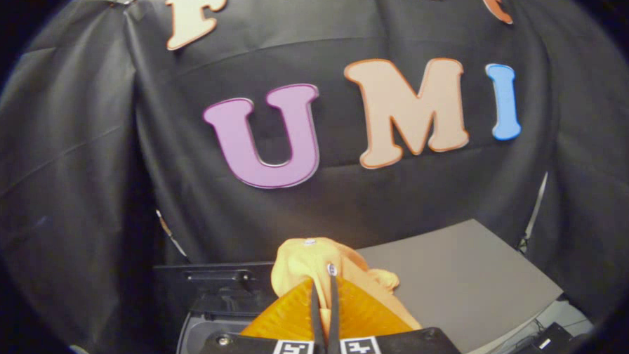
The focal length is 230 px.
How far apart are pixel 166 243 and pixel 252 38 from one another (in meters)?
0.706

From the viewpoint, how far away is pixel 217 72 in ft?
1.628

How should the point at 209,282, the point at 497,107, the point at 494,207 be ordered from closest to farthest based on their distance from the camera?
the point at 209,282 < the point at 497,107 < the point at 494,207

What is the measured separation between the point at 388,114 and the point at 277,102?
0.914ft

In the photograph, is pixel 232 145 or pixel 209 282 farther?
pixel 232 145

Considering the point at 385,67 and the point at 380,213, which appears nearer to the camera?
the point at 385,67

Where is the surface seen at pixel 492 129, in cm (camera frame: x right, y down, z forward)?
(55.9, -18.1, 55.5)

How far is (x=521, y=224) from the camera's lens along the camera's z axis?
69.8 centimetres

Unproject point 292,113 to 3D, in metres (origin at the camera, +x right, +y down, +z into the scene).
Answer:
(-0.055, -0.179, 0.544)

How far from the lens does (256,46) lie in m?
0.475

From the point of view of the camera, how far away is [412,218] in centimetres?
65.6

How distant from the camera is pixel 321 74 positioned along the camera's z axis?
1.670ft

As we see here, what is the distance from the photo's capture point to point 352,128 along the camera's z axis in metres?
0.559

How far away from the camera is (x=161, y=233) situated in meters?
0.565

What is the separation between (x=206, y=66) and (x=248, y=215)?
49.7 cm

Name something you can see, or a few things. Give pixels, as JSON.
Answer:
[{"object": "small dark box", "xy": [550, 338]}]

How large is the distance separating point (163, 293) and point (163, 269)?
179 millimetres

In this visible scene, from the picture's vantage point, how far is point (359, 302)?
0.100 metres
